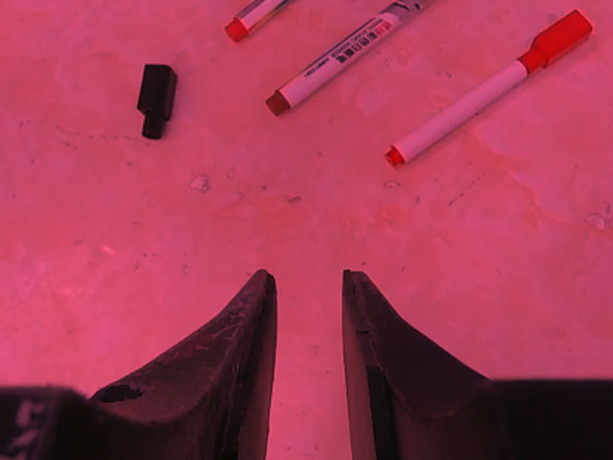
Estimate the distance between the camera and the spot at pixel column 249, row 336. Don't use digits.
one hundred seven millimetres

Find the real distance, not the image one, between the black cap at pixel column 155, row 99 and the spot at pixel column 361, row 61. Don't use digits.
ninety-five millimetres

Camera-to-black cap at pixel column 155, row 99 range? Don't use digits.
two hundred fifty-nine millimetres

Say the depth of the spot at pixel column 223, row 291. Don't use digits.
two hundred forty-eight millimetres

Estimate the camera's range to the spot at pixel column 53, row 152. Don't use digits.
two hundred seventy-four millimetres

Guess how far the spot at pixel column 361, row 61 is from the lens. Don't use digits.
two hundred sixty-four millimetres

